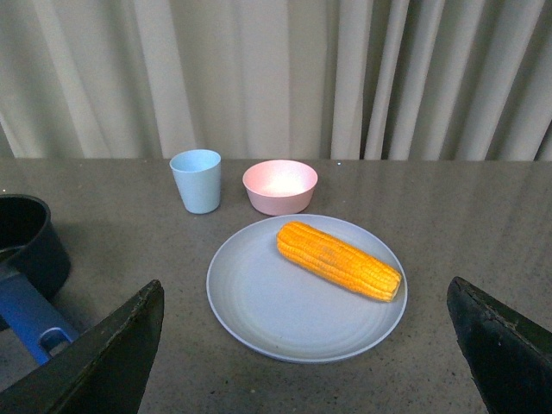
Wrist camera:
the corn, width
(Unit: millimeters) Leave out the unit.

47

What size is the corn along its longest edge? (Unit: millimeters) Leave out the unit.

154

